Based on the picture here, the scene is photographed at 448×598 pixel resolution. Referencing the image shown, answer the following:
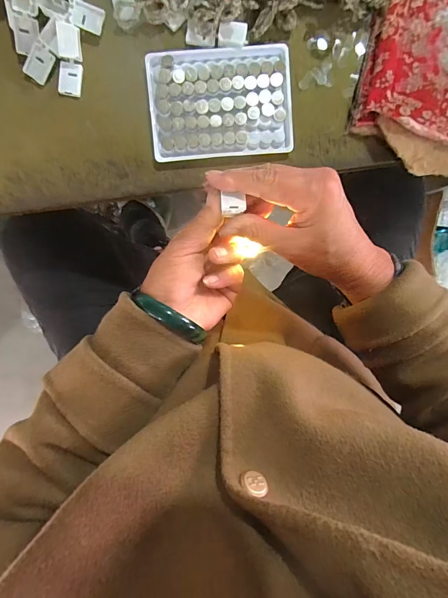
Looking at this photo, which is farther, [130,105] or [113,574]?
[130,105]

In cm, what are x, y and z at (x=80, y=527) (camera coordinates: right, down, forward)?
(-7.2, 11.5, 16.5)

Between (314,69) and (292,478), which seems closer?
(292,478)

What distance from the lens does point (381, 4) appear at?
28.5cm

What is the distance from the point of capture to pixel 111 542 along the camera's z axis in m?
0.168

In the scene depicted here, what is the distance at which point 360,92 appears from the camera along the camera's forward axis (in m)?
0.303

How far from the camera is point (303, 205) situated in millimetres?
232

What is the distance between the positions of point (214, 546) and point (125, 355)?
0.442 ft

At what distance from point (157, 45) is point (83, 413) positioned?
1.058 ft

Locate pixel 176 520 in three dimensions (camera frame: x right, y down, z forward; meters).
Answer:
(-0.027, 0.124, 0.183)

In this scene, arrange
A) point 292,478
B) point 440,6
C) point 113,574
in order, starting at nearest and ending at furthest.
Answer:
point 113,574, point 292,478, point 440,6

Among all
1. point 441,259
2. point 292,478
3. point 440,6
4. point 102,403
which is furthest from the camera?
point 441,259

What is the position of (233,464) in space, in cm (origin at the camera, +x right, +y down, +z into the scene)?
(0.6, 10.0, 19.8)

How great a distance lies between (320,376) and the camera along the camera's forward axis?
24.2 cm

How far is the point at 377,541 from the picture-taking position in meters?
0.120

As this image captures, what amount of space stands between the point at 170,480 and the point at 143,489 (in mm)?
16

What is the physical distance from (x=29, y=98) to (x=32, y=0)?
0.239 feet

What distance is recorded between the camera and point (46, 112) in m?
0.301

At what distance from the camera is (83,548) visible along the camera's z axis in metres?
0.160

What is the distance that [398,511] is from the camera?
0.172 m

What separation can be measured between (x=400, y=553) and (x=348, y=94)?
0.343 m

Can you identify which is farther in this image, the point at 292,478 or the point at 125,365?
the point at 125,365

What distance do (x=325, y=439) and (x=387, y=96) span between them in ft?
0.972
